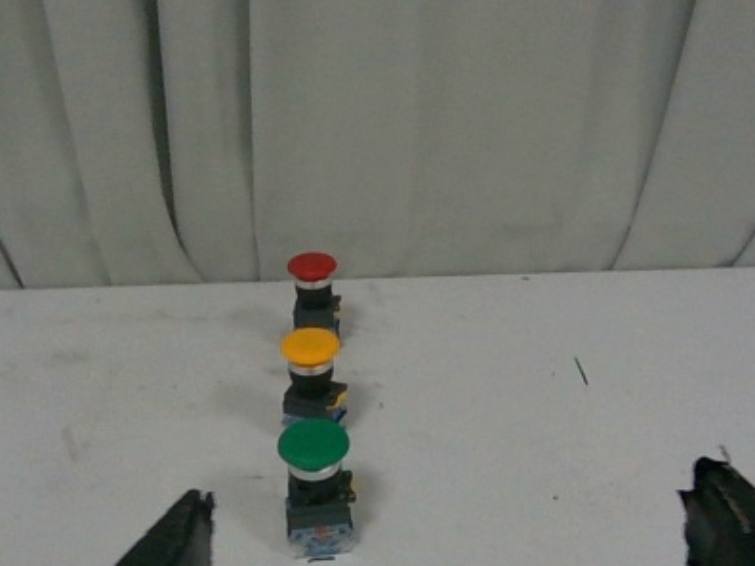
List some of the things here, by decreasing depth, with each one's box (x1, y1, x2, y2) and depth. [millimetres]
red push button: [288, 252, 337, 282], 581 mm
yellow push button: [282, 328, 341, 368], 489 mm
green push button: [278, 419, 349, 473], 404 mm

